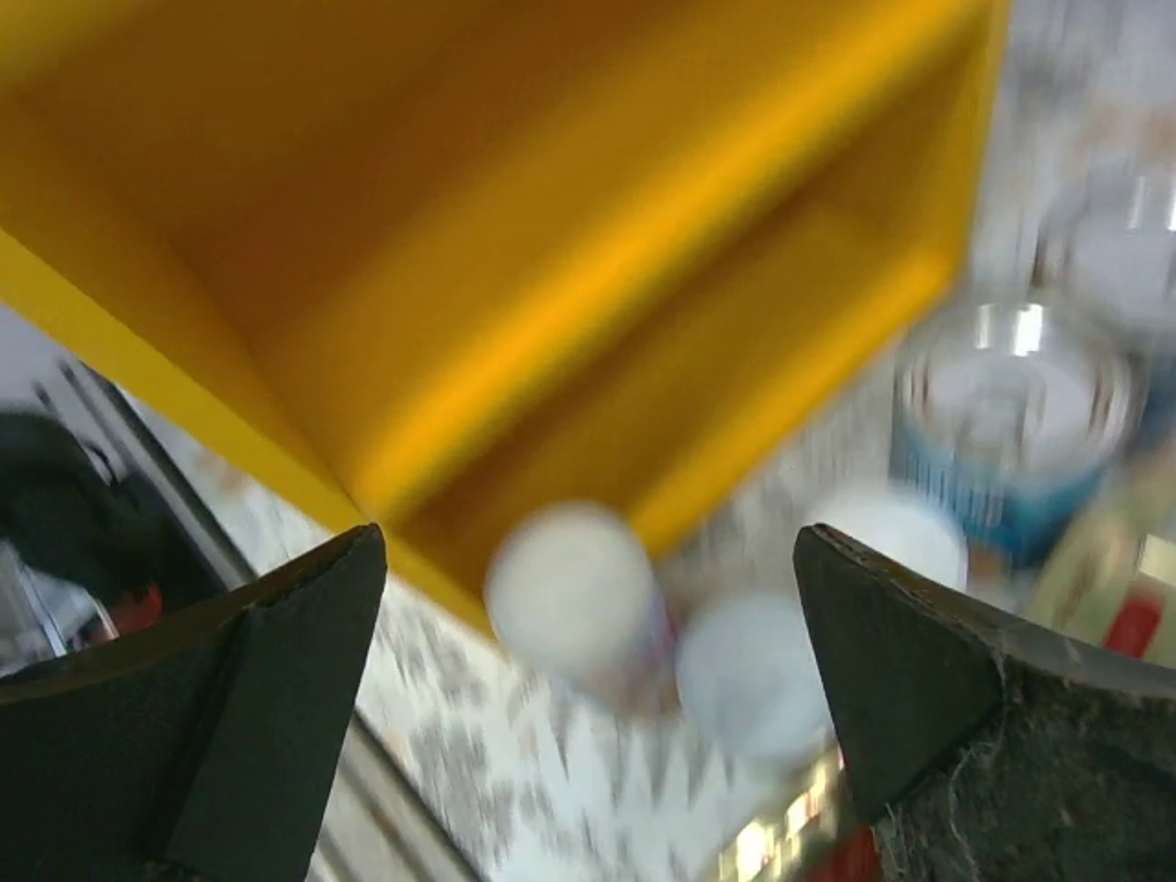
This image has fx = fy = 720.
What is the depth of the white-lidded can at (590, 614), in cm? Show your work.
Real span ≈ 6.2 cm
Endpoints: (505, 644), (659, 590)
Span in the image = √((659 − 505)² + (644 − 590)²) = 163 px
Depth = focal length × real span / span in the image = 720 × 6.2 / 163 = 27.4 cm
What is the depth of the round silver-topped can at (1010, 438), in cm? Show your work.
Real span ≈ 8.9 cm
Endpoints: (898, 355), (1088, 496)
Span in the image = √((1088 − 898)² + (496 − 355)²) = 237 px
Depth = focal length × real span / span in the image = 720 × 8.9 / 237 = 27.0 cm
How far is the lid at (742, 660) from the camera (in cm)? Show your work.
Real span ≈ 6.4 cm
Endpoints: (727, 598), (767, 758)
Span in the image = √((767 − 727)² + (758 − 598)²) = 165 px
Depth = focal length × real span / span in the image = 720 × 6.4 / 165 = 27.9 cm
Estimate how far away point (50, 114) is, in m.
0.261
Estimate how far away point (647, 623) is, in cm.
27.2
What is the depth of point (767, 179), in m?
0.264
